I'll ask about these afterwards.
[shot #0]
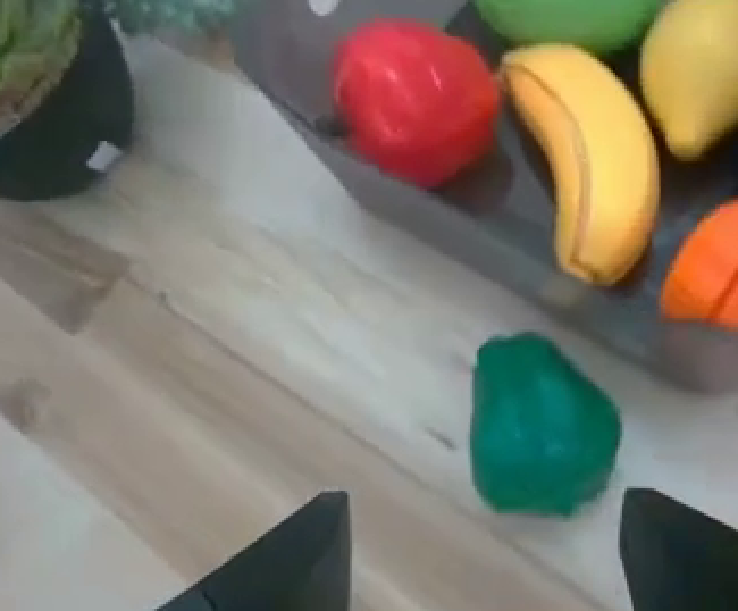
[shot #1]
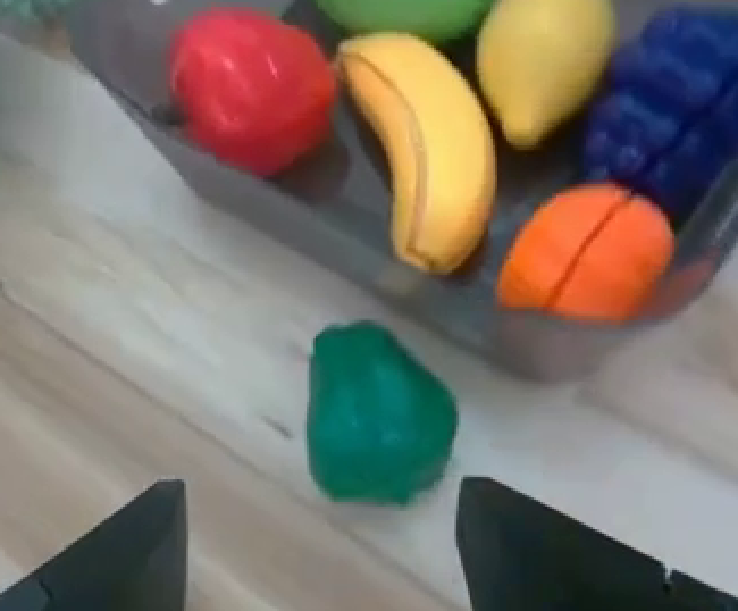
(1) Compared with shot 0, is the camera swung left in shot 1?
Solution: No
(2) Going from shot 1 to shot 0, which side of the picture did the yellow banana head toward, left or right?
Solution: Right
